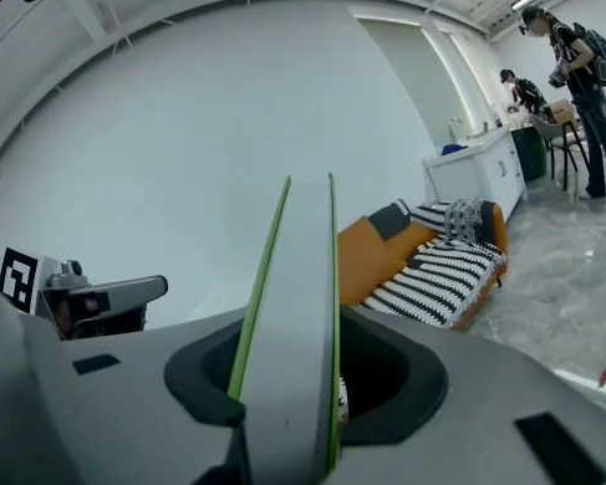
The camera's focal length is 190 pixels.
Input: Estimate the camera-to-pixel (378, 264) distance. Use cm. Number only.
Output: 93.2
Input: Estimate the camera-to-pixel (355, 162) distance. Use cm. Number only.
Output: 112.8
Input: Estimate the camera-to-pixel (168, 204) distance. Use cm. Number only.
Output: 91.1
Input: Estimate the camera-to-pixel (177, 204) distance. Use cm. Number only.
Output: 92.3
